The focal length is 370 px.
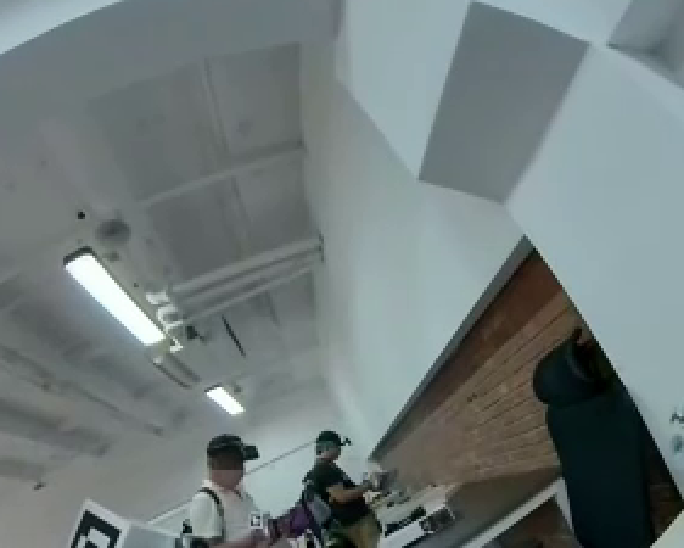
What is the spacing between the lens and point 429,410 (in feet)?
7.353

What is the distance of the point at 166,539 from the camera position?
217 millimetres

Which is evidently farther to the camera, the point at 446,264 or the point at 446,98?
the point at 446,264

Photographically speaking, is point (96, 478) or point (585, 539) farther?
point (96, 478)

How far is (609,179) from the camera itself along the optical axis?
543 millimetres

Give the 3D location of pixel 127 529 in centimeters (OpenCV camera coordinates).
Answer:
(-14.2, 14.4, 18.4)

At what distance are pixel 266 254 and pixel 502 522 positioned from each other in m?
2.359

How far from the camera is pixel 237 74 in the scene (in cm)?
199.2

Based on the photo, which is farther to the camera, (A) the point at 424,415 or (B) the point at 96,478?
(B) the point at 96,478

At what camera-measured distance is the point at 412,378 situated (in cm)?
198.9

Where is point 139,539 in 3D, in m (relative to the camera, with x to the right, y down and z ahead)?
(-0.141, 0.157, 0.191)

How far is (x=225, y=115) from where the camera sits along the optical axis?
7.067 ft

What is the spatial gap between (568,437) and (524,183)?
0.713 m

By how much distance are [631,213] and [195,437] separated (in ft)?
18.006

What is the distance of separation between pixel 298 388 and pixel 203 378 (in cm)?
137.4

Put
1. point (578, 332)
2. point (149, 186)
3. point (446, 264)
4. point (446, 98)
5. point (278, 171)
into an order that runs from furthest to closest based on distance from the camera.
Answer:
point (278, 171) > point (149, 186) > point (446, 264) > point (578, 332) > point (446, 98)

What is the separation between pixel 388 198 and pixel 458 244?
19.27 inches

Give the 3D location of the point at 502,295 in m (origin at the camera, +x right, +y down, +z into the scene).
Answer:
(0.553, 0.057, 1.218)

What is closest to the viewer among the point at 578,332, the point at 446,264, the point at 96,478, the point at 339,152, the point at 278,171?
the point at 578,332

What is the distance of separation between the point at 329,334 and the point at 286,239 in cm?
119.7

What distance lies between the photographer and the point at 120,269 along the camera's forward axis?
264.4 cm

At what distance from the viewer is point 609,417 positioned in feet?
2.060

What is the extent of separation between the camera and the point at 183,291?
2.616 m
